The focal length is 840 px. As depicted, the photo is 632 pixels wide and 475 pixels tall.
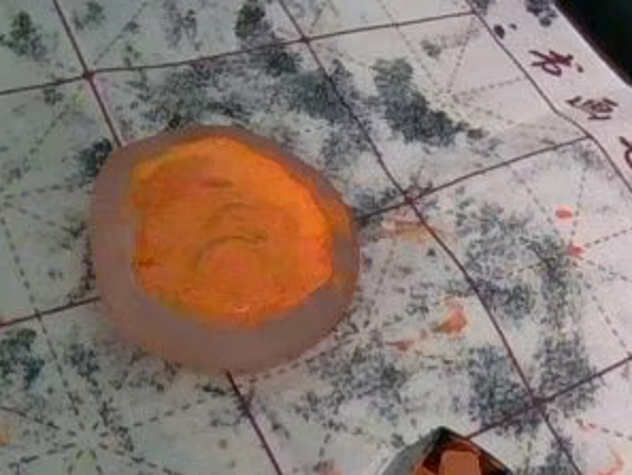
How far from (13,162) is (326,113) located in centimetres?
12.6

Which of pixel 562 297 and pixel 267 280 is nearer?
pixel 267 280

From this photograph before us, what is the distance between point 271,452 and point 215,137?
4.86 inches

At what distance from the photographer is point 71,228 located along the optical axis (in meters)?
0.31

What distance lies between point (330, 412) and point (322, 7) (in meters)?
0.21

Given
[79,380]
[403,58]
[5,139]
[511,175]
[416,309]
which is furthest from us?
[403,58]

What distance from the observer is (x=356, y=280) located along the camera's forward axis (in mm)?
304

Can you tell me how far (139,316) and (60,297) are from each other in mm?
33

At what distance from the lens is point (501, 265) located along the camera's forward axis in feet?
1.08

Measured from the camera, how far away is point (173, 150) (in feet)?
1.06

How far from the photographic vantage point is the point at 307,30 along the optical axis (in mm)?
397

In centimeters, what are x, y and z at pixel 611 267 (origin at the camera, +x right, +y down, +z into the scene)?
(12.4, 1.2, 34.0)

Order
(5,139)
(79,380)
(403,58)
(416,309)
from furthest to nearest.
(403,58), (5,139), (416,309), (79,380)

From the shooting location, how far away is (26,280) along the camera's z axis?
0.983ft

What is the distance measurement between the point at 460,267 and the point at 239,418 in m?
0.10

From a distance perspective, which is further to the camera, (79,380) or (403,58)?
(403,58)

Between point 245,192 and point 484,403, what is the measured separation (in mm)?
117

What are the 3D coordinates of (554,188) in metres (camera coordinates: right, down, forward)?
(0.104, -0.021, 0.355)

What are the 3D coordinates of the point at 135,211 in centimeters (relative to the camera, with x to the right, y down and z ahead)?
(-6.2, -0.9, 30.5)

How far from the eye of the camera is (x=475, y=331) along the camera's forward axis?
1.017 ft

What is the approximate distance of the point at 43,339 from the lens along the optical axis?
28.7cm

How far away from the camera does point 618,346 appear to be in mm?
320

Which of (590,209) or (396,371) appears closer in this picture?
(396,371)
